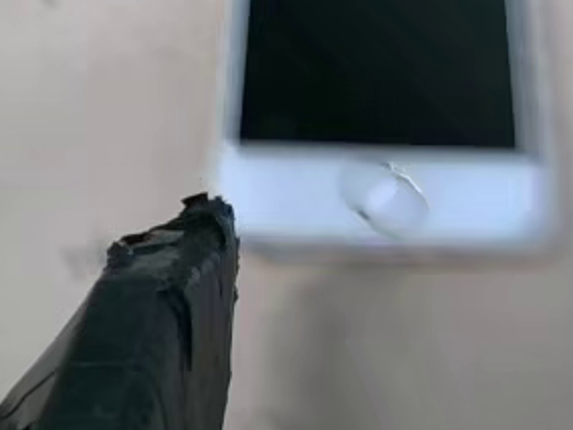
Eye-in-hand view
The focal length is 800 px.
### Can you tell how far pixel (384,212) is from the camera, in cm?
About 12.8 cm.

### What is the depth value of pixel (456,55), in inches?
About 5.4 in.

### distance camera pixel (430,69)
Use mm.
About 137 mm.

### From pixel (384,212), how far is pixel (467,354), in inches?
About 1.0 in.

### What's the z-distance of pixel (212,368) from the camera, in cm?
About 8.9 cm.

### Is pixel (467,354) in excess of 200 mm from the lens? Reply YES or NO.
NO.

